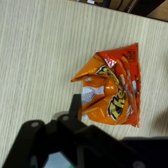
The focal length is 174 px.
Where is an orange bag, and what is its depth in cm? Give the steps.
Position in the image: (113, 89)
Edge pixels: (104, 50), (107, 124)
Size in the image = √((107 − 104)² + (124 − 50)²) = 74 px
Real size ≈ 8.7 cm
Depth = focal length × real size ÷ size in the image = 174 × 8.7 ÷ 74 = 20.5 cm
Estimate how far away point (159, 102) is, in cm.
26.3
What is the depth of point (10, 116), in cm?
25.0
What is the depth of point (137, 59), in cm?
23.6
